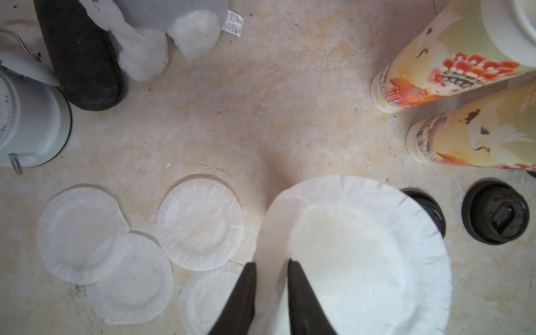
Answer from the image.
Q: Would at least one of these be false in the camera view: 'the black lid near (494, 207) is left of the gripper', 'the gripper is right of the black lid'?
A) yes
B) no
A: A
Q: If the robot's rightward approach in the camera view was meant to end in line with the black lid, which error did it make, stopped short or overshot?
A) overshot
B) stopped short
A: B
